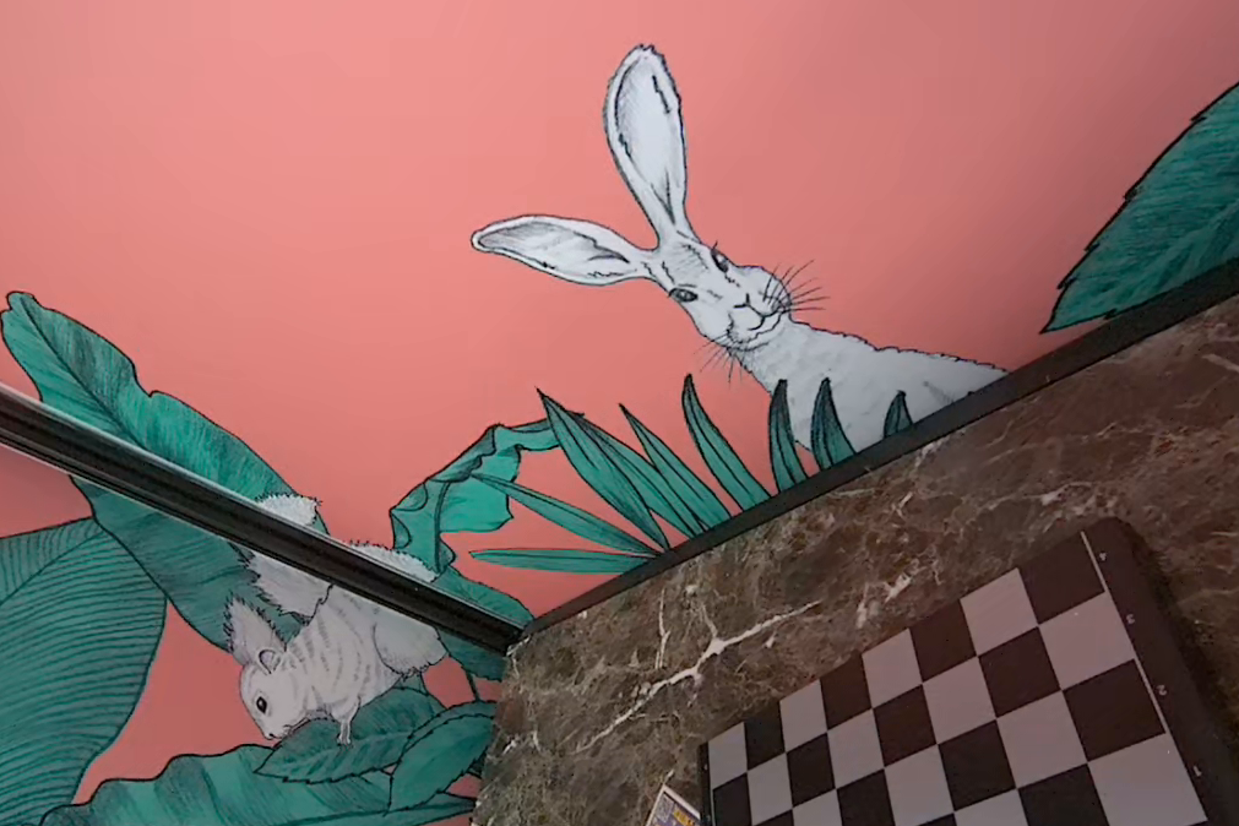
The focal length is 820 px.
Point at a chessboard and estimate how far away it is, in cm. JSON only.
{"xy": [998, 782], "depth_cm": 37.0}
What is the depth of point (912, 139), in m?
0.414
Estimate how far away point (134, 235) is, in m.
0.576
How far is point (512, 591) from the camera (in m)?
0.894
